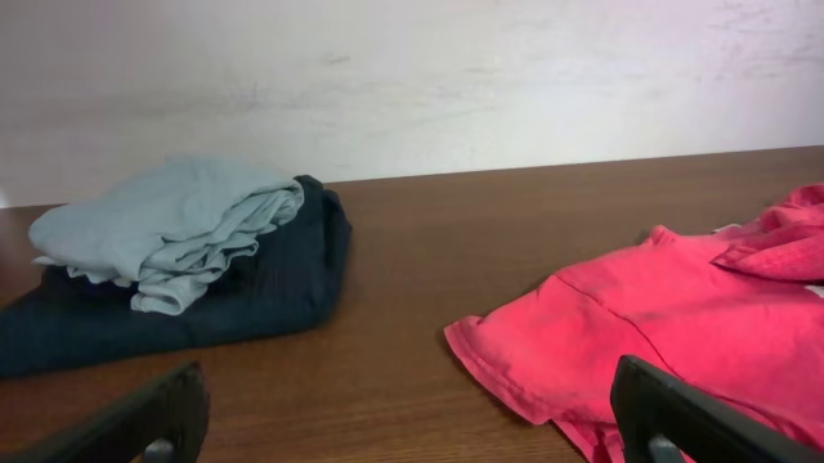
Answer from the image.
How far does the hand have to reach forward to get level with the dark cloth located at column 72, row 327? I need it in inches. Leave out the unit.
7.0
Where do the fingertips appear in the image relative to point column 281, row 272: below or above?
below
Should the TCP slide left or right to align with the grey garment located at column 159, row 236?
left
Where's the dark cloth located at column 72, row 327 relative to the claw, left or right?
left
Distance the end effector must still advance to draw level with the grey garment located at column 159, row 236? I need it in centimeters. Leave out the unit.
21.4
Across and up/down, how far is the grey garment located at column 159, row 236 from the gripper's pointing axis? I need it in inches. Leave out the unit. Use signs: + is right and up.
-7.7, -2.8
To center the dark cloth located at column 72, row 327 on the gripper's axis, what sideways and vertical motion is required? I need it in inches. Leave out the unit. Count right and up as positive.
-10.1, -5.1
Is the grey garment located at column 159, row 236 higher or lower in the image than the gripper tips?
higher
